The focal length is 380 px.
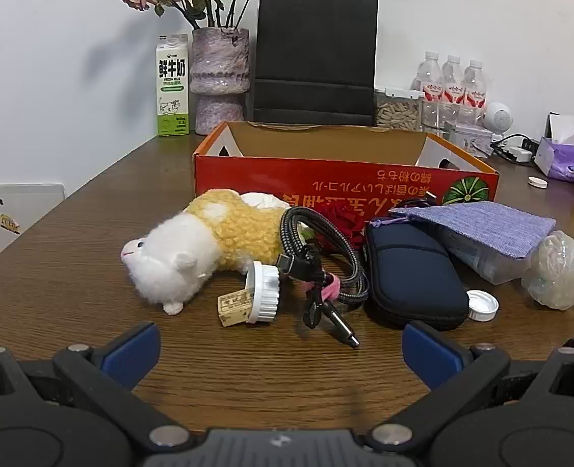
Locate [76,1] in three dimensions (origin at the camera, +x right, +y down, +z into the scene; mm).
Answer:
(-554, -610, 754)

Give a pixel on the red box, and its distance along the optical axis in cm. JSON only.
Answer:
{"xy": [346, 182], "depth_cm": 36.9}

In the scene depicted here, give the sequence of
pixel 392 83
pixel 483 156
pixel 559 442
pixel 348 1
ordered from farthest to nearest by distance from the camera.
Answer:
pixel 392 83
pixel 483 156
pixel 348 1
pixel 559 442

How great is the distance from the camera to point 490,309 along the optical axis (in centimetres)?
25.3

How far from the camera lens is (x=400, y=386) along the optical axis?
0.202 meters

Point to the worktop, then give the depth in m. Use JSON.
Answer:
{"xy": [81, 256], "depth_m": 0.319}

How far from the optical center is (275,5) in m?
0.693

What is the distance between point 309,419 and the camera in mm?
181

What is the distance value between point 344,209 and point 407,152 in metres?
0.300

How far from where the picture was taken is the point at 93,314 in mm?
246

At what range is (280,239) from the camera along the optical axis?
10.91 inches

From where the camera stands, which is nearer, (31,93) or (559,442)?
(559,442)

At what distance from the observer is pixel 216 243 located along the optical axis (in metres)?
0.276

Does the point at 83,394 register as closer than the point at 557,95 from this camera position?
Yes

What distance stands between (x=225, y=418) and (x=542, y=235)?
11.24 inches

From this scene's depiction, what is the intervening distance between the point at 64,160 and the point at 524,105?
1.289 metres

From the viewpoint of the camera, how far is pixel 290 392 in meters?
0.198

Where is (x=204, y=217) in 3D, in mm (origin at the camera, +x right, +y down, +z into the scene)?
(-62, -12, 281)

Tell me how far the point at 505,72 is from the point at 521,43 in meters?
0.103
